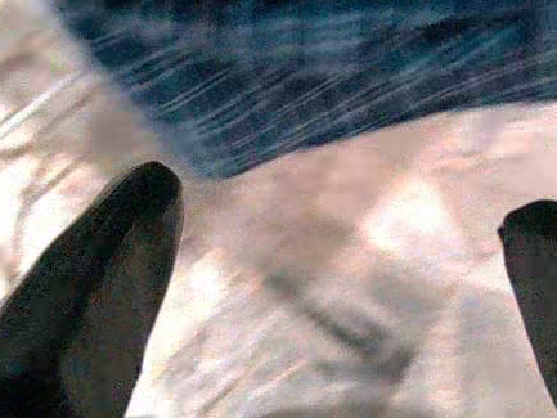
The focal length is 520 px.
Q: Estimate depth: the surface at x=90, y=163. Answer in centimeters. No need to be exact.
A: I'd say 95 cm.
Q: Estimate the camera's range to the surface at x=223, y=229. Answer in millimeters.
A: It's 840 mm away.
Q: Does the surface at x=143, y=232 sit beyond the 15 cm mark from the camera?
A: nope
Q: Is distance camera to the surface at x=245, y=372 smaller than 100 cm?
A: yep
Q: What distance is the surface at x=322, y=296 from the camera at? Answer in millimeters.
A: Estimated at 757 mm.
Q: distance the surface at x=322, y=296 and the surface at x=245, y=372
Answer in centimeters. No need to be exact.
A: I'd say 15 cm.
